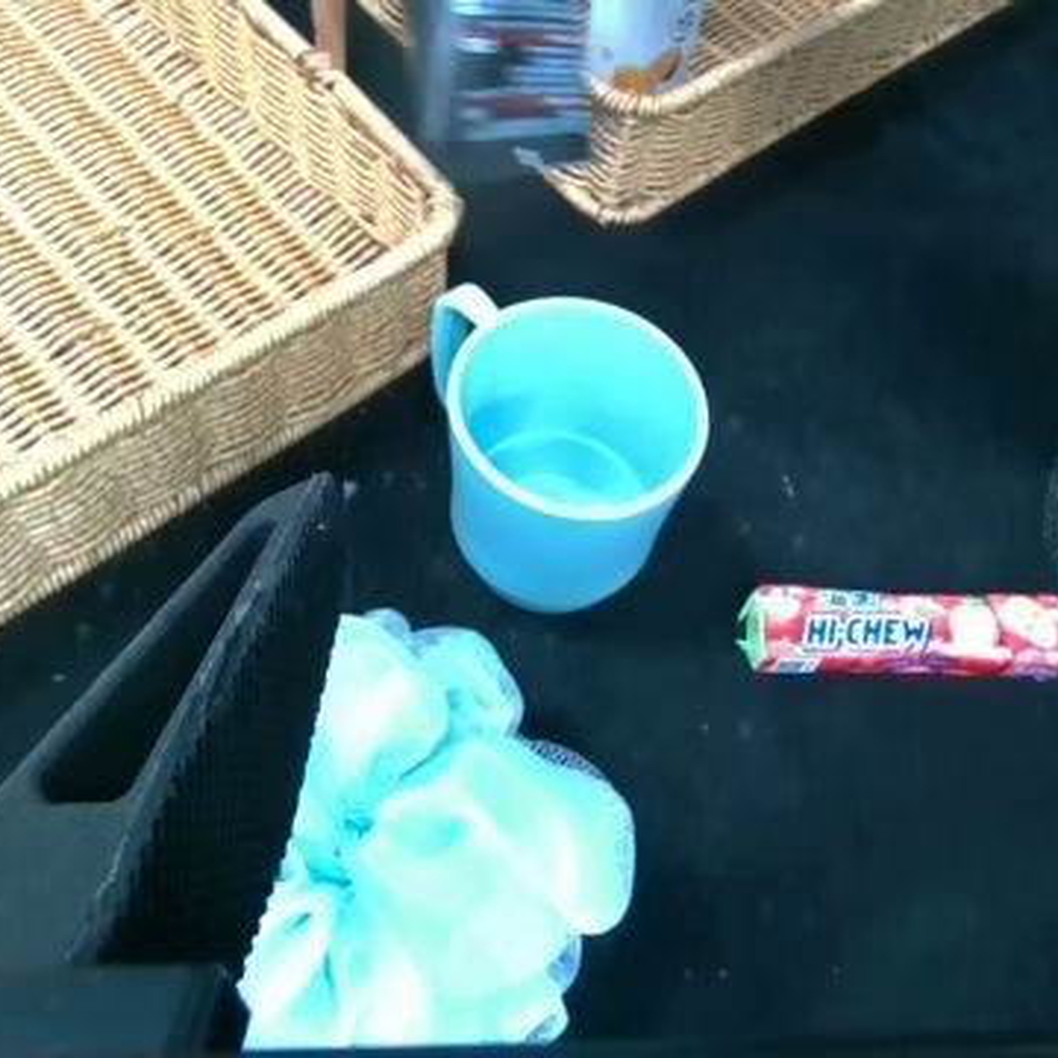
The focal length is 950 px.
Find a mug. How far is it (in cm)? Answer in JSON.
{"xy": [568, 386], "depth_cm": 32.9}
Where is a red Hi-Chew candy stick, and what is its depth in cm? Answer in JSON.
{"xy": [818, 630], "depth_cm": 34.7}
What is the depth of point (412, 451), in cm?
37.3
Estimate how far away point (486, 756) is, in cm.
23.3
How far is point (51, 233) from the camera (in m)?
0.378
